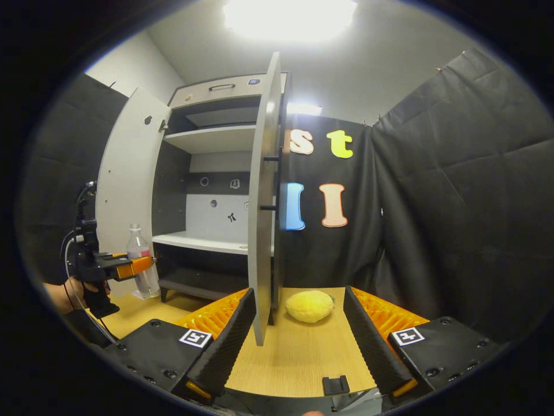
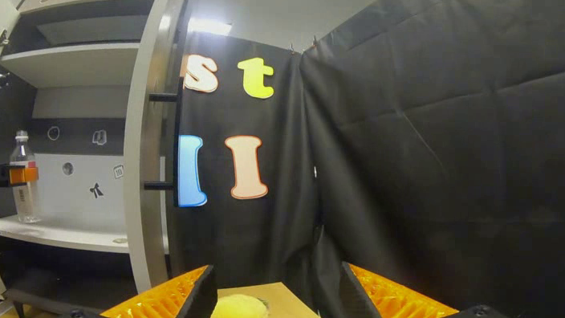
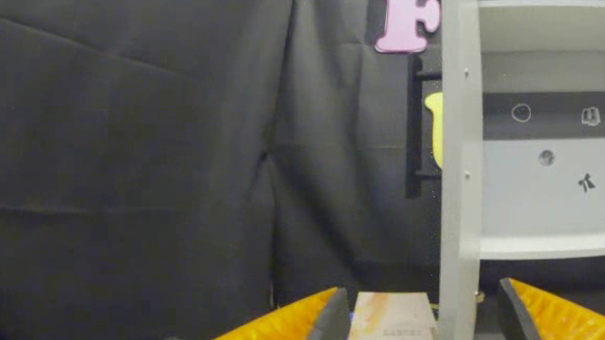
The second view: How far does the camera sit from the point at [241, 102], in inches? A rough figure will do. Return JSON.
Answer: {"estimate_in": 44}
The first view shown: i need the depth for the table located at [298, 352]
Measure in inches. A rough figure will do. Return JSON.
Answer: {"estimate_in": 17}
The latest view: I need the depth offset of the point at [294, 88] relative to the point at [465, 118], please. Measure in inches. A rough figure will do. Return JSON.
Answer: {"estimate_in": 37}
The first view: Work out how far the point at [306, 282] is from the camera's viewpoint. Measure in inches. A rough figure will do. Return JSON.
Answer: {"estimate_in": 43}
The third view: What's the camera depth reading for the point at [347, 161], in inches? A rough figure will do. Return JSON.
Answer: {"estimate_in": 43}
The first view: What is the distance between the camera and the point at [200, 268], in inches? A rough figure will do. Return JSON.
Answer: {"estimate_in": 32}
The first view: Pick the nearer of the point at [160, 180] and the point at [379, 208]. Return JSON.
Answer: {"estimate": "point at [160, 180]"}
